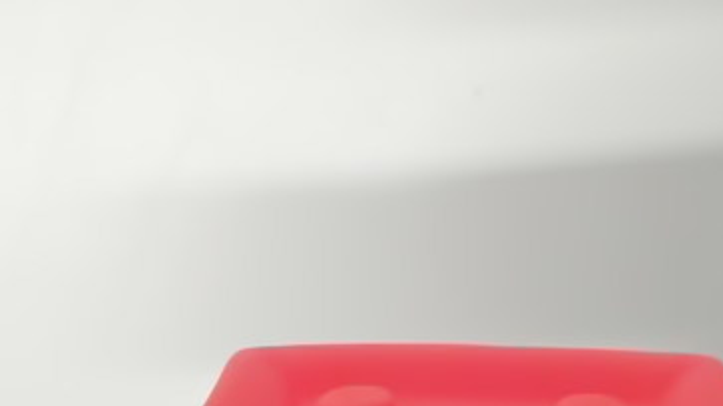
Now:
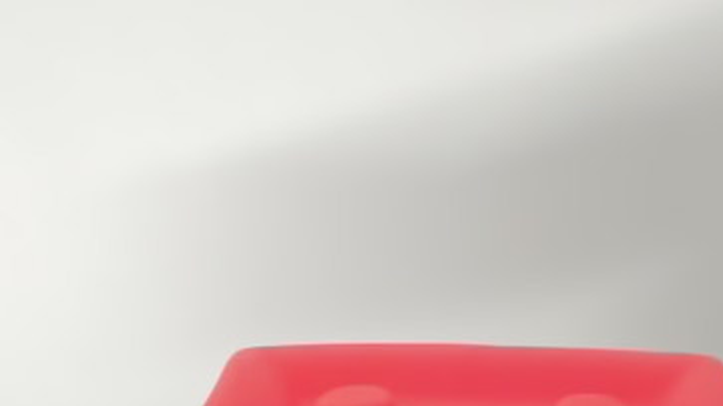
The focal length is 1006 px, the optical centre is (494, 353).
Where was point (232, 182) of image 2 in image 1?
out of view
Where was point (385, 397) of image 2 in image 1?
moved
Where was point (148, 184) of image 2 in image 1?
out of view
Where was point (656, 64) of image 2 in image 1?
out of view
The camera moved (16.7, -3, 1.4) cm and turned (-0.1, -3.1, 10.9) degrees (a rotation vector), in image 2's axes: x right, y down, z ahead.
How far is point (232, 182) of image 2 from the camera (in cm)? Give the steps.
In image 1: out of view, so can't triangulate
Depth by eye ≈ 18.9 cm
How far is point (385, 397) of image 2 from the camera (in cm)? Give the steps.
In image 1: it moved, so can't triangulate
Depth by eye ≈ 9.4 cm
